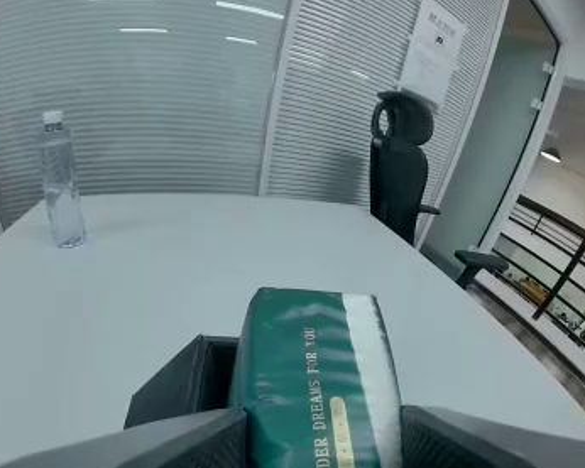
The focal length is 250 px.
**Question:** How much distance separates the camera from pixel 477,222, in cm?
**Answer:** 188.1 centimetres from the camera.

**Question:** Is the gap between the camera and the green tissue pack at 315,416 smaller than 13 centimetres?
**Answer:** Yes.

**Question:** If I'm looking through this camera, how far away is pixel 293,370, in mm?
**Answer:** Close to 88 millimetres.

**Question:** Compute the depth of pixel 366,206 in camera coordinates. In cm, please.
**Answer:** Roughly 131.7 centimetres from the viewpoint.

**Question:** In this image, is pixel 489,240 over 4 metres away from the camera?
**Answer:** No.

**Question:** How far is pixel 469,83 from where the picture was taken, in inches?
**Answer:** Looks like 45.9 inches.

